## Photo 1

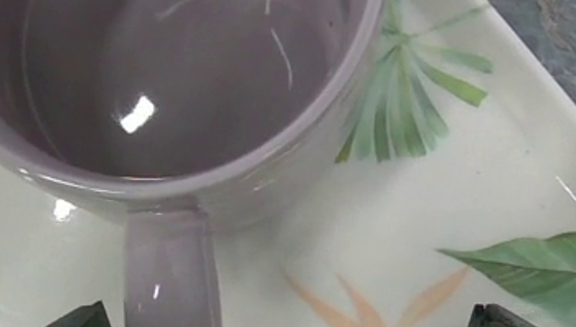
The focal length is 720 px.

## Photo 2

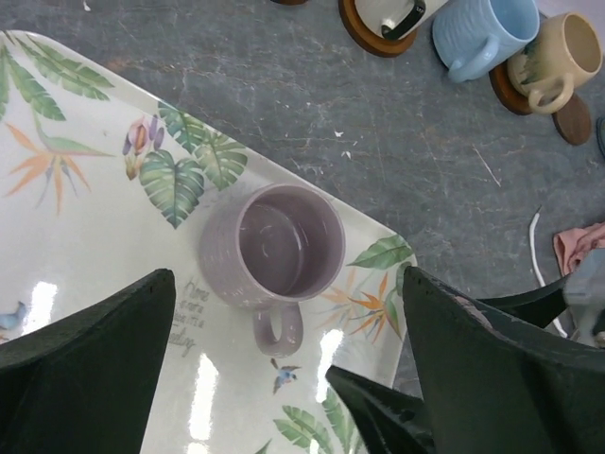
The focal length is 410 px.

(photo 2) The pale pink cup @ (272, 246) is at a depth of 37.7 cm.
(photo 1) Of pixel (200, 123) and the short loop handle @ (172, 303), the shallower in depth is the short loop handle @ (172, 303).
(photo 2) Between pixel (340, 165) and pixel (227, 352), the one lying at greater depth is pixel (340, 165).
